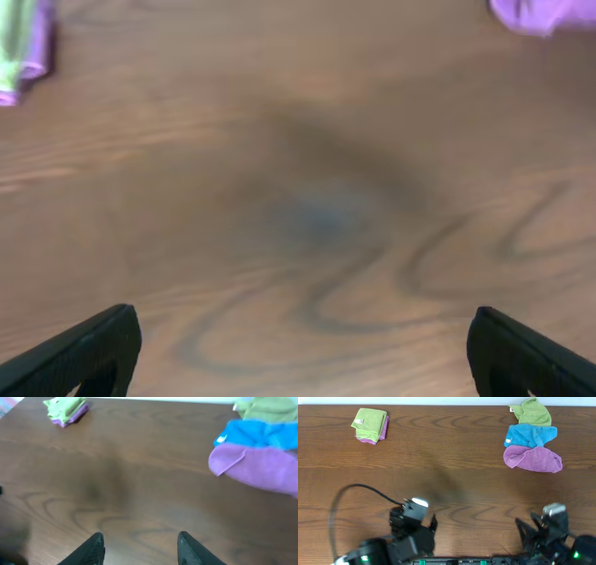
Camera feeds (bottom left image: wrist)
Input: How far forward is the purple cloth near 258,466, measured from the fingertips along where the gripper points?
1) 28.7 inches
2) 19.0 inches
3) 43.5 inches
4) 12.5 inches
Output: 4) 12.5 inches
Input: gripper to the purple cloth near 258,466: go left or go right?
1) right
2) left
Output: 1) right
